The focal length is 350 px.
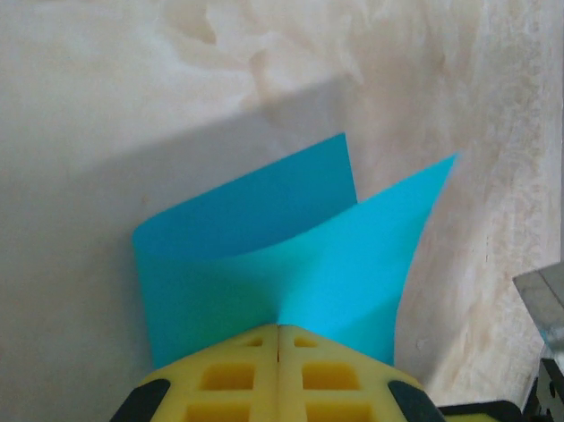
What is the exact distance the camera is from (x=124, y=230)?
0.079m

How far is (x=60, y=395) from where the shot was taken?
0.233 ft

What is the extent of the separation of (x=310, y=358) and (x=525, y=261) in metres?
0.375

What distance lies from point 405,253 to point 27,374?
0.122m

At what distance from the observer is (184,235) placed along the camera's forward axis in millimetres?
86

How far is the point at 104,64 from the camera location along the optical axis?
74 mm

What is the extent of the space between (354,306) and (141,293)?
7.0cm

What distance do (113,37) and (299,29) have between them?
0.062 m

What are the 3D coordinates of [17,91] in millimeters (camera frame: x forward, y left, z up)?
(64, 49, 22)

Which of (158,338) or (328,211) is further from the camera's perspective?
(328,211)

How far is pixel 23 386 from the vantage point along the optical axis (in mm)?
66

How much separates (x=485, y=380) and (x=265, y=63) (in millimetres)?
304

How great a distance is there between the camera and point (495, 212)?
27.7 cm

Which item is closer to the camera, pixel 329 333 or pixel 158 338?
pixel 158 338

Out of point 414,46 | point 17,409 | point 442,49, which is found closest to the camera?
point 17,409

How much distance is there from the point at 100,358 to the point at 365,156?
116mm

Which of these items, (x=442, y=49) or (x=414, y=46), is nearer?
(x=414, y=46)

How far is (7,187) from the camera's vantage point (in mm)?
63

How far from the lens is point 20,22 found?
6.4 cm

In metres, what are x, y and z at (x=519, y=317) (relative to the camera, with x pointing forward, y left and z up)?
(0.355, -0.239, -0.108)

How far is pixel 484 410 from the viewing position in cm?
15.5

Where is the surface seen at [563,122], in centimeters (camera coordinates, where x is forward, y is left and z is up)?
(46.8, -37.1, 11.7)

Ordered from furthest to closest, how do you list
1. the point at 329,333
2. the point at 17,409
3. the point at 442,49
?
the point at 442,49 > the point at 329,333 > the point at 17,409
